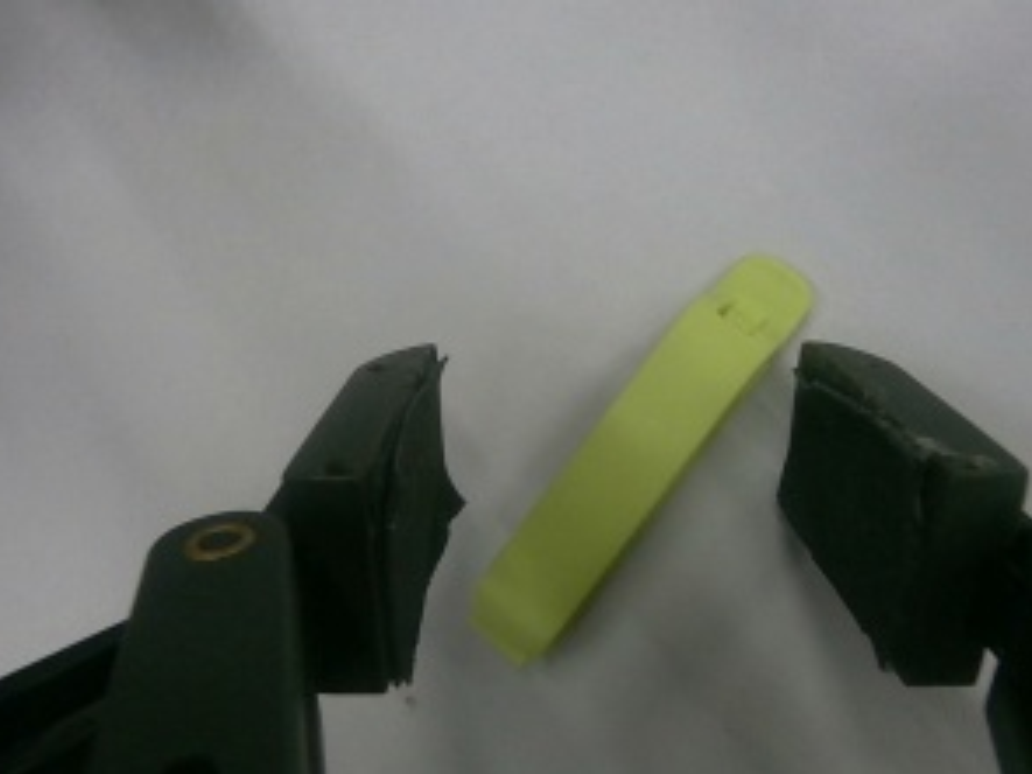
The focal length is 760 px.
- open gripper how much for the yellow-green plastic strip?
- 12 mm
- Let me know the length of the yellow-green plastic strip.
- 68 mm
